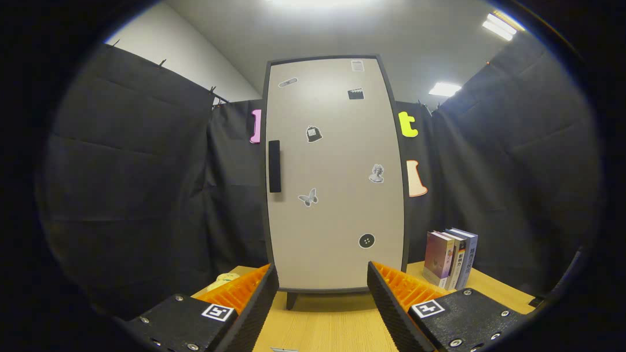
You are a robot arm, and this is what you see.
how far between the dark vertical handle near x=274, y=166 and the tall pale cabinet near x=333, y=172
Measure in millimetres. 146
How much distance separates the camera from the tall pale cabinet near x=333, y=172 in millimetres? 469
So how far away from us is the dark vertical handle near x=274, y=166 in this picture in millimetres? 449
